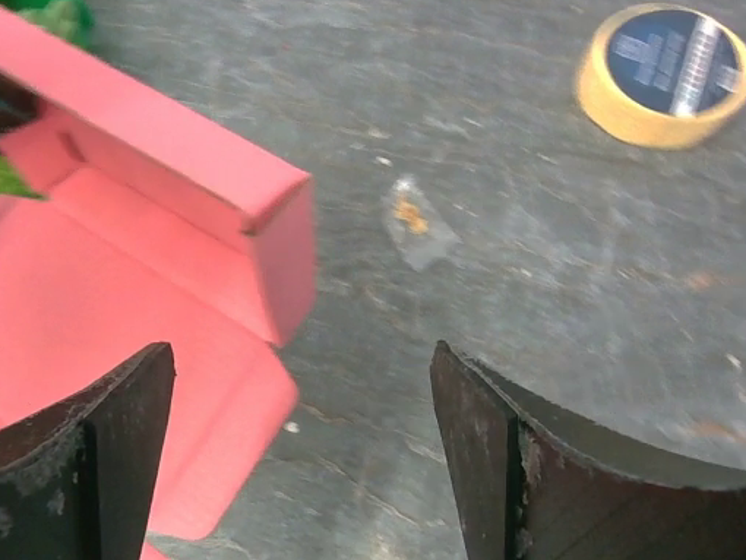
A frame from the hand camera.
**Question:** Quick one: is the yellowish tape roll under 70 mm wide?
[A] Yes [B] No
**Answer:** B

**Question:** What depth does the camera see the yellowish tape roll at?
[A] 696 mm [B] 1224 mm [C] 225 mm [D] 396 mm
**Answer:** D

